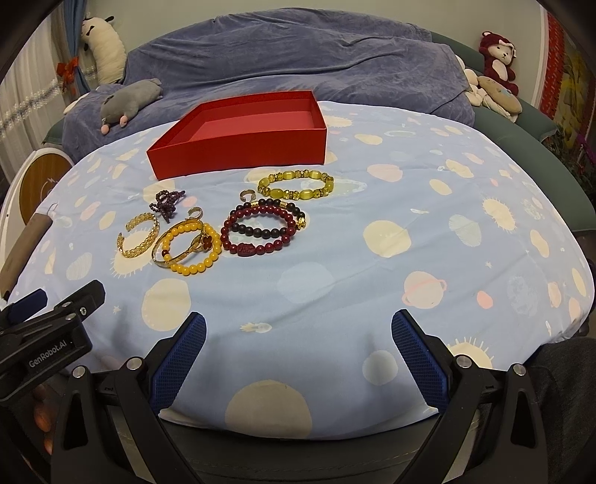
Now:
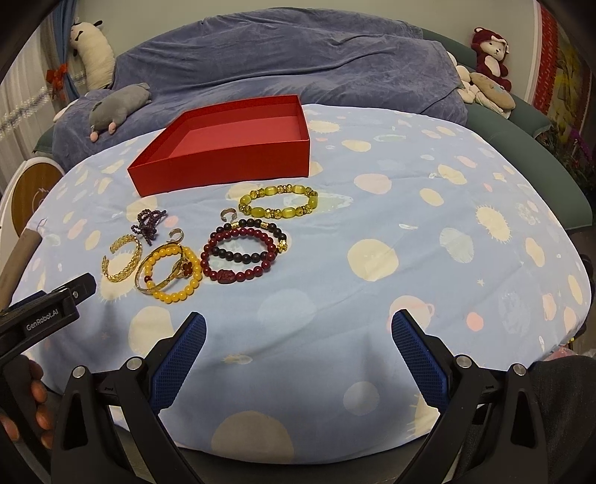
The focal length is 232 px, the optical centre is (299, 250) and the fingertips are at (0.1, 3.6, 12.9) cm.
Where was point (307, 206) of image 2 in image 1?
[324, 189]
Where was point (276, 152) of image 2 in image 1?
[295, 139]
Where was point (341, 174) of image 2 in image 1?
[355, 163]
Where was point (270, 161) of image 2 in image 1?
[287, 149]
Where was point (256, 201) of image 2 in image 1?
[274, 184]
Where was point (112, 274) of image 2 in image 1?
[127, 249]
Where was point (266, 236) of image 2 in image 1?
[285, 214]
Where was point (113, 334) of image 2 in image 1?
[125, 307]
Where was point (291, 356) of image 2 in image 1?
[310, 324]
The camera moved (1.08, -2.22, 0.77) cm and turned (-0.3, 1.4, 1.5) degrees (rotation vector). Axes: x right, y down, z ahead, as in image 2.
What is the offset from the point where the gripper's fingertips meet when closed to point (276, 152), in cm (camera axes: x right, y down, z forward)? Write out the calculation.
Match in image 1: (295, 139)
Lens distortion: too large to triangulate
Depth by eye ≈ 24.3 cm
Right of the camera ≈ -2.5 cm
Down from the camera ≈ -11.0 cm
From the fingertips = (right, down, depth) - fingertips = (-2.5, -11.0, 24.3) - (0.1, 3.6, 12.9) = (-2.6, -14.6, 11.4) cm
Would closing now pinch that exact spot? no
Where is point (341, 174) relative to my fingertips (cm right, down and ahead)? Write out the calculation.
Match in image 1: (355, 163)
Lens distortion: too large to triangulate
Depth by eye ≈ 27.6 cm
Right of the camera ≈ 5.3 cm
Down from the camera ≈ -9.5 cm
From the fingertips = (right, down, depth) - fingertips = (5.3, -9.5, 27.6) - (0.1, 3.6, 12.9) = (5.2, -13.1, 14.7) cm
Would closing now pinch that exact spot? no
